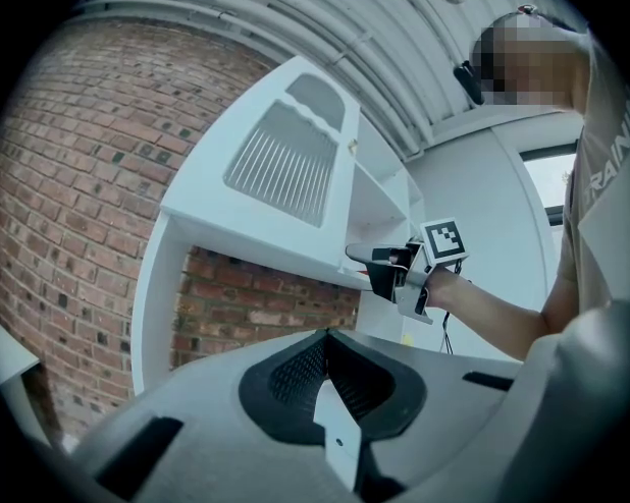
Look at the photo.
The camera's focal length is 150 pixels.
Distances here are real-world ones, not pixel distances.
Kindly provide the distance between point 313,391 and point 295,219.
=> roughly 22.1 cm
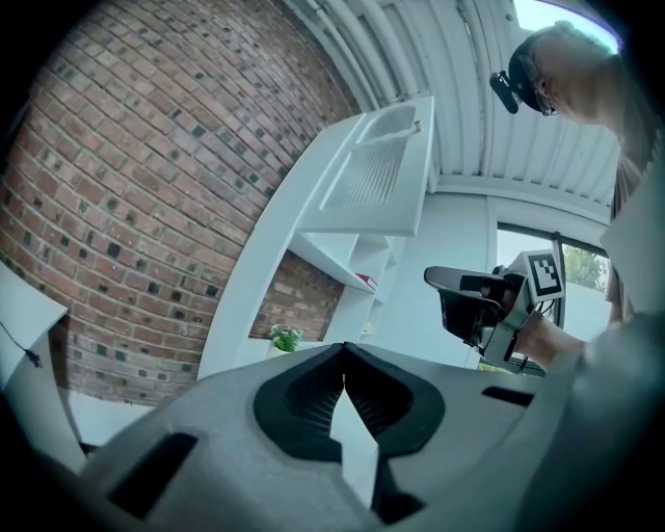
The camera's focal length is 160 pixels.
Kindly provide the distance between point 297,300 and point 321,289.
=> roughly 19.3 cm
